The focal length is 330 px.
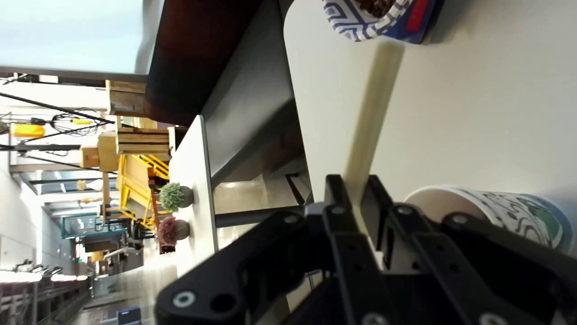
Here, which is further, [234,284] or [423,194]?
[423,194]

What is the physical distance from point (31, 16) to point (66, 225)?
17.981 ft

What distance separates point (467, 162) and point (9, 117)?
4.432 m

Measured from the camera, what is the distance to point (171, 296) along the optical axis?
3.32 inches

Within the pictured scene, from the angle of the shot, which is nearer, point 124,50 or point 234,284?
point 234,284

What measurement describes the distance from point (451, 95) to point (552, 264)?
11.27 inches

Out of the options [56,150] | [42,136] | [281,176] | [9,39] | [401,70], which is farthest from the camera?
[56,150]

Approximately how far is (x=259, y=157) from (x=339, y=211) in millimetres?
1803

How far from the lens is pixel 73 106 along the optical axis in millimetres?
3687

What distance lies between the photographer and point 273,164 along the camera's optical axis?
2122 millimetres

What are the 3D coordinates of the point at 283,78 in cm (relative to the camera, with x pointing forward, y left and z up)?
(117.2, 2.7, 30.0)

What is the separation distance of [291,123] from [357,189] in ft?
3.847

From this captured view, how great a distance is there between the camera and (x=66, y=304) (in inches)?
218.66

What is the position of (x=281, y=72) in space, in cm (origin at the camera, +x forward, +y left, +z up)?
(117.5, 3.3, 32.2)

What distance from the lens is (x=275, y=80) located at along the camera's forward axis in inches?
48.03

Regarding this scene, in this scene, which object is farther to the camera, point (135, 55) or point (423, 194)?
point (135, 55)

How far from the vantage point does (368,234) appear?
152 millimetres

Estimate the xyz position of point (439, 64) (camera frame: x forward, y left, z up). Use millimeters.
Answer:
(359, -161, 107)

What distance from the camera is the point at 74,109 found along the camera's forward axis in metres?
3.721

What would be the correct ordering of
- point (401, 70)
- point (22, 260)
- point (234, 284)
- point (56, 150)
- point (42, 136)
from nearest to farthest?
point (234, 284)
point (401, 70)
point (42, 136)
point (56, 150)
point (22, 260)

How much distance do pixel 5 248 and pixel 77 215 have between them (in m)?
1.309

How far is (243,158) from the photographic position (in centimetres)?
163.4

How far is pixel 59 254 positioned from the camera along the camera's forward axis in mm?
5889
